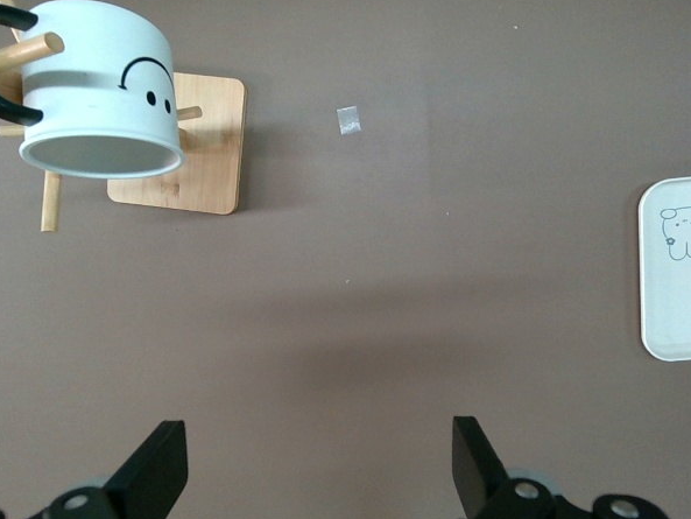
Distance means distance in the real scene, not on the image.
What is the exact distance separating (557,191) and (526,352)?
20.1cm

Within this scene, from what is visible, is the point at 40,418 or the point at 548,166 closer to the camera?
the point at 548,166

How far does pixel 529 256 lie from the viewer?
544mm

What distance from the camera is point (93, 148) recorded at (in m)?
0.314

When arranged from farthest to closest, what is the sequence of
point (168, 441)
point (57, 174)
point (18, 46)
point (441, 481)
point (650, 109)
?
point (441, 481) > point (650, 109) > point (57, 174) > point (18, 46) > point (168, 441)

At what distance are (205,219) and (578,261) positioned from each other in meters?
0.460

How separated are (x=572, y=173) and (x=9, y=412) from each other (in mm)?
795

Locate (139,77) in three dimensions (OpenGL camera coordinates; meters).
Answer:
(-0.127, 0.112, -0.278)

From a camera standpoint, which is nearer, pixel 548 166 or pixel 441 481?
pixel 548 166

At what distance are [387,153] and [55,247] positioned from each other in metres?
0.441

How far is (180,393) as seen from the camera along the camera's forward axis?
1.960 feet

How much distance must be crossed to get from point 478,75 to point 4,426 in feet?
2.528

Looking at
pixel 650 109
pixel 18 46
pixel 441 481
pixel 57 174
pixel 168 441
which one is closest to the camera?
pixel 168 441

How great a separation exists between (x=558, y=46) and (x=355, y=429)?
20.72 inches

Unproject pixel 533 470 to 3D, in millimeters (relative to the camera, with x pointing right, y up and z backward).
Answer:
(243, -273, -578)

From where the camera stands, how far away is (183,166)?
0.551 m

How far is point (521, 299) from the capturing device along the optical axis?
0.551 meters

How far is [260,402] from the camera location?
0.592 meters

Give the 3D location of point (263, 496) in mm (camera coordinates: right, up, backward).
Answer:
(-110, -320, -610)

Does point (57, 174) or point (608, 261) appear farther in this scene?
point (608, 261)

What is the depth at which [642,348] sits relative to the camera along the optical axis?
0.549 m

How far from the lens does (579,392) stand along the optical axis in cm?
56.1

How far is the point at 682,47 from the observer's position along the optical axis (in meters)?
0.501
